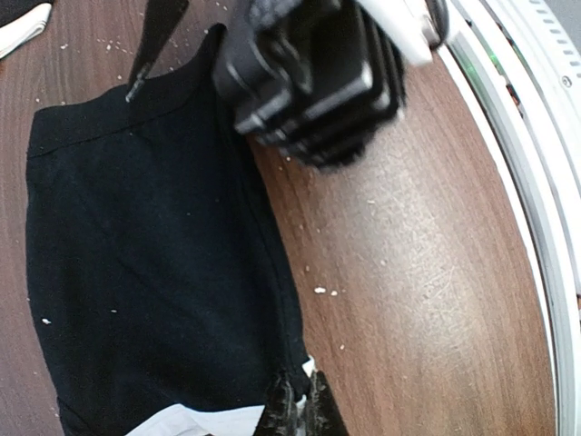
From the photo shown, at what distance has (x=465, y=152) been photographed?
0.508 feet

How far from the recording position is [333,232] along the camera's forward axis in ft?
0.499

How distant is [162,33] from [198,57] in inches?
2.60

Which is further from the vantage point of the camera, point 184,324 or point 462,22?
point 462,22

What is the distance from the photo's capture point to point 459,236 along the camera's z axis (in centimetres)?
15.1

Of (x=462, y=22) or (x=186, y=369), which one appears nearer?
(x=186, y=369)

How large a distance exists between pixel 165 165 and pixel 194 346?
95 mm

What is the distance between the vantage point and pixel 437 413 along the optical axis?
5.62 inches

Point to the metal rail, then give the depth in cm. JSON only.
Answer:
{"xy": [536, 136], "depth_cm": 15.5}

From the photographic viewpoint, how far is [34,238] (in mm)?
143

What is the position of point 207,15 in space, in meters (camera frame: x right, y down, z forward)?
(-0.061, -0.141, 0.165)

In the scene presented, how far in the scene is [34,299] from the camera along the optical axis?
13.9 centimetres

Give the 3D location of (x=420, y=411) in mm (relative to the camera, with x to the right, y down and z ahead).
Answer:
(70, 104, 143)

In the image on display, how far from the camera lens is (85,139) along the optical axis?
15.2 centimetres

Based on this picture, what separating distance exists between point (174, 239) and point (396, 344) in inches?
4.98

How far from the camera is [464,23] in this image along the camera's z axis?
6.42 inches

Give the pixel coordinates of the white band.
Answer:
(204, 422)

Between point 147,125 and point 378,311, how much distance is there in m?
0.161
